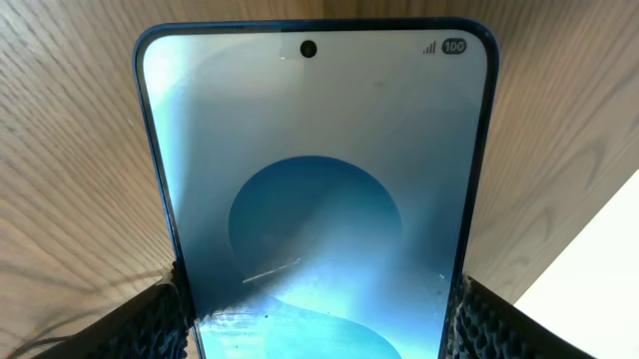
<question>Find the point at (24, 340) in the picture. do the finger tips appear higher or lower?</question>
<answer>Higher.</answer>
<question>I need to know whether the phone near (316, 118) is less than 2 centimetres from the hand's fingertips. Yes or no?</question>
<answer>No.</answer>
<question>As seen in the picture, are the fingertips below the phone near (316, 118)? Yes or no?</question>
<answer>Yes.</answer>
